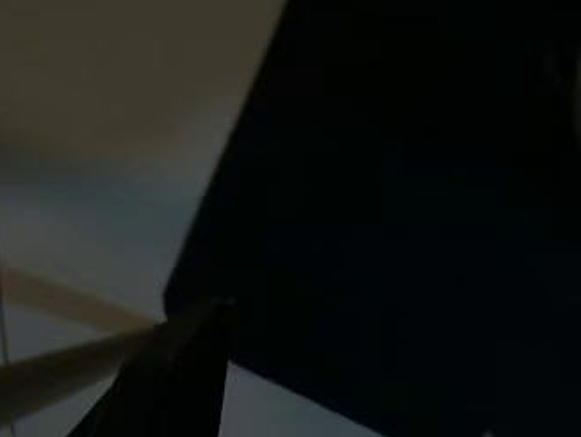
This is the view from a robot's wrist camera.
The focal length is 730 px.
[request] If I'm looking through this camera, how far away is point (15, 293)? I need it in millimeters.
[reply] 752
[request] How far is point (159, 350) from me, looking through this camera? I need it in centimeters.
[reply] 9.3
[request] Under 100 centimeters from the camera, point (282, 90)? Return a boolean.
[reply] True
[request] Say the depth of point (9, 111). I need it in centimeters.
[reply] 70.8
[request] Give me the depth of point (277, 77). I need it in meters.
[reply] 0.648
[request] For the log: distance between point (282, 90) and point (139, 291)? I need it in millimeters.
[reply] 238
